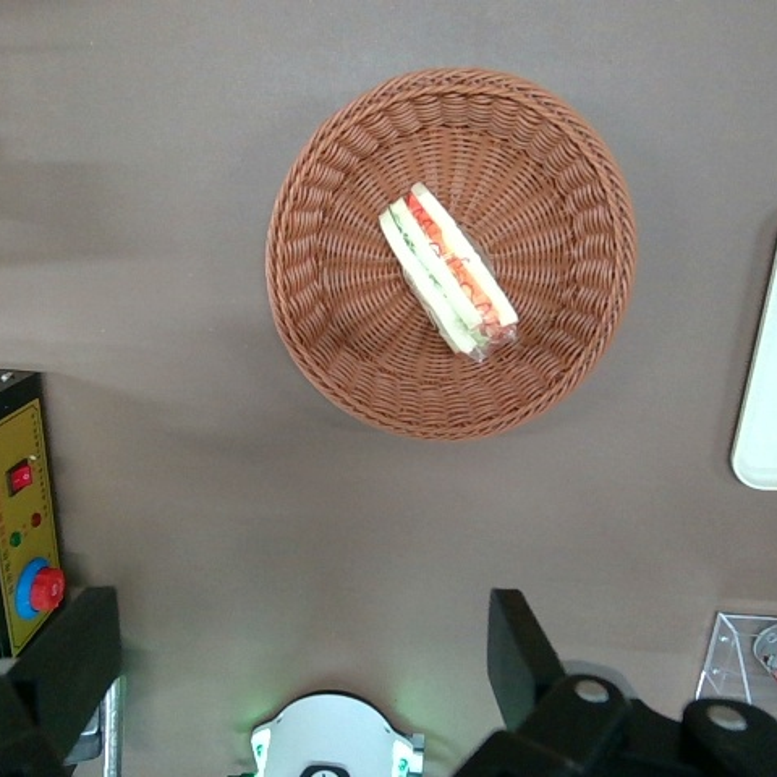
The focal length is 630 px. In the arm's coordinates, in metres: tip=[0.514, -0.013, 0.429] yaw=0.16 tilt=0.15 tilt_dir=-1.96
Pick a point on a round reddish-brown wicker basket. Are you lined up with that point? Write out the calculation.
Round reddish-brown wicker basket: pixel (321, 195)
Where the gripper would land: (374, 320)
Gap right in the image ≈ -0.043 m
Gap up in the image ≈ 0.107 m
Image right, in the arm's axes = (cos(yaw), sin(yaw)) = (cos(0.16), sin(0.16)) = (0.987, 0.159)
Image up, in the arm's axes = (-sin(yaw), cos(yaw)) = (-0.159, 0.987)
Move = gap right * image right + gap up * image up = -0.043 * (0.987, 0.159) + 0.107 * (-0.159, 0.987) = (-0.059, 0.099) m
Target = tip + move = (0.514, -0.013) + (-0.059, 0.099) = (0.455, 0.086) m
Distance to move = sqrt((-0.059)^2 + 0.099^2) = 0.115 m
Lined up (within 0.02 m)? 0.115 >= 0.02, so no
